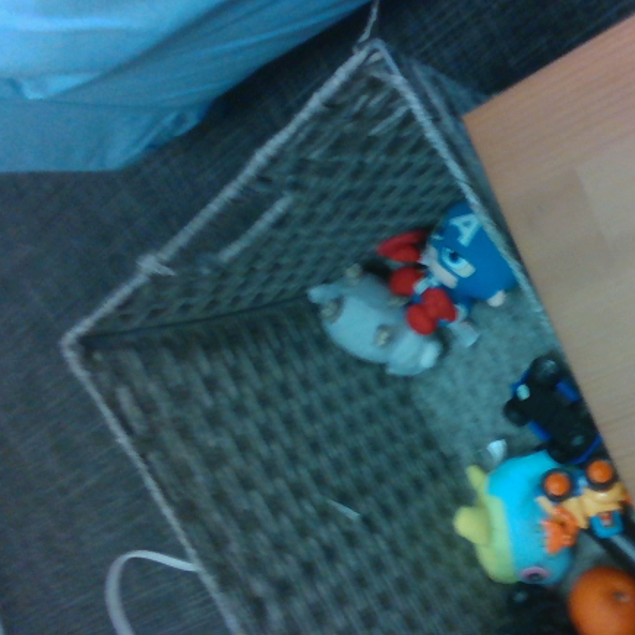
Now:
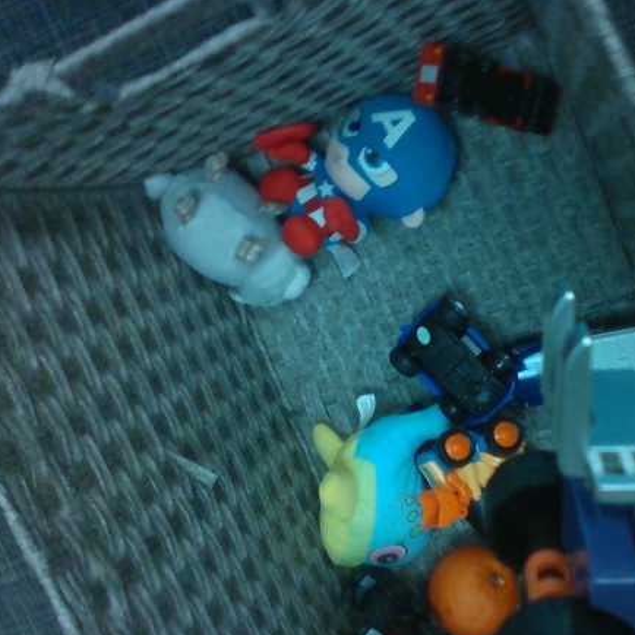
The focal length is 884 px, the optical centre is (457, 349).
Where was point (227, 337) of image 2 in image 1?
[386, 402]
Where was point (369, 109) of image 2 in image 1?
[450, 214]
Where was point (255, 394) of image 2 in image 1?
[413, 445]
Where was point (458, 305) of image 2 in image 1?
[549, 364]
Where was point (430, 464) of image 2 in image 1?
[541, 498]
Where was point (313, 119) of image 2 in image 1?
[422, 225]
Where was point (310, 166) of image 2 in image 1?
[425, 262]
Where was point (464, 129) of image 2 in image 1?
hidden
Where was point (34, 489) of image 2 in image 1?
[209, 532]
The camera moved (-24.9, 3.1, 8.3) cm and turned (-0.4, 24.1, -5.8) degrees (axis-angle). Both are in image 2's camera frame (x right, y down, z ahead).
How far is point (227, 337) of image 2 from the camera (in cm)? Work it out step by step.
Match in image 1: (386, 402)
Lens distortion: small
Without the rotation = (386, 402) rotated by (0.4, -24.1, 5.8) degrees = (-32, 373)
Disparity in x = -32 − 227 = -259 px
Pixels from centre = -32 − 457 = -489 px
Depth = (focal length × move right − pixels from centre × move ahead) ÷ disparity = (884 × (-24.9) − (-489) × 8.3) ÷ (-259) = (-22011.6 − (-4058.7)) ÷ (-259) = -17952.9 ÷ (-259) = 69.3 cm
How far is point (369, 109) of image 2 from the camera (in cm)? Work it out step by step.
Match in image 1: (450, 214)
Lens distortion: small
Without the rotation = (450, 214) rotated by (0.4, -24.1, 5.8) degrees = (70, 174)
Disparity in x = 70 − 369 = -299 px
Pixels from centre = 70 − 457 = -387 px
Depth = (focal length × move right − pixels from centre × move ahead) ÷ disparity = (884 × (-24.9) − (-387) × 8.3) ÷ (-299) = (-22011.6 − (-3212.1)) ÷ (-299) = -18799.5 ÷ (-299) = 62.9 cm
